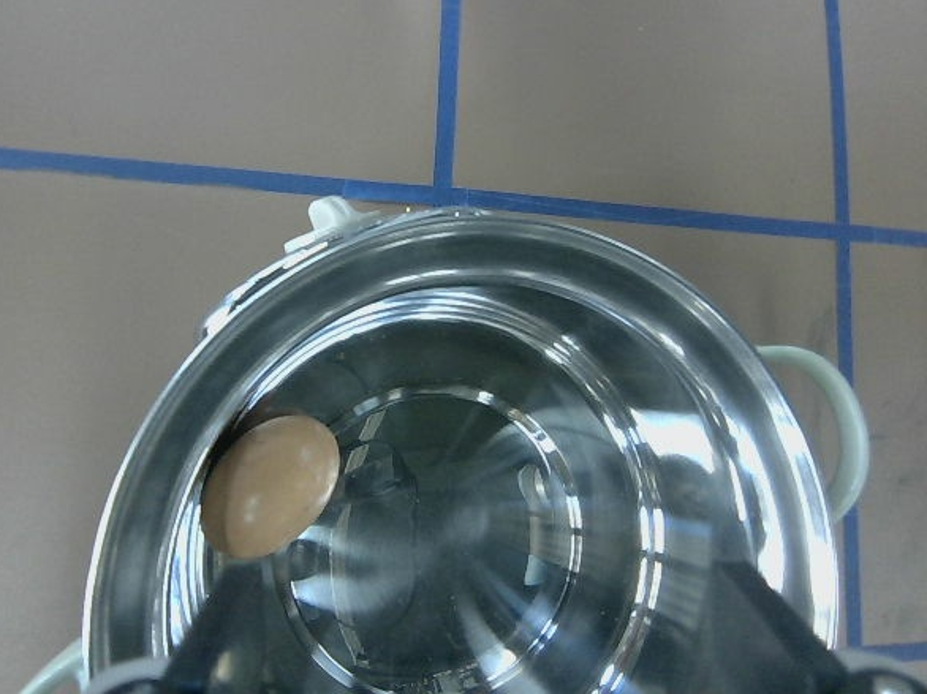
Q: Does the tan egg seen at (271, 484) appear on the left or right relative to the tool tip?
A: Left!
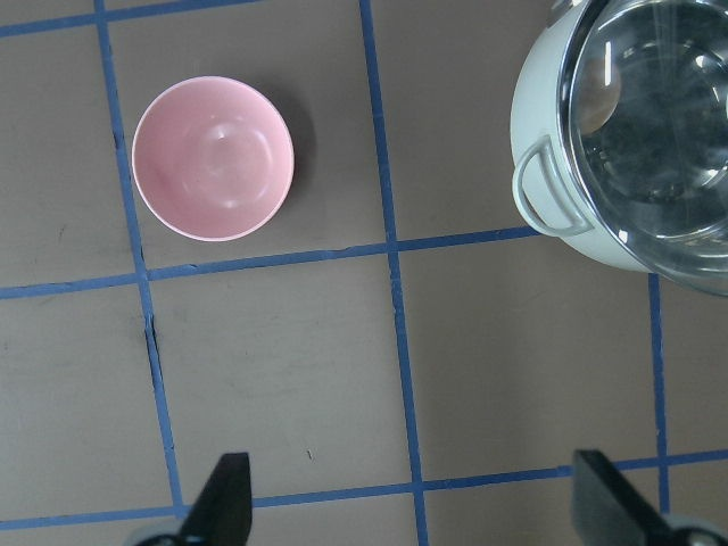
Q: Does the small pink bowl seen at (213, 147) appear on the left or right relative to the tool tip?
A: Left!
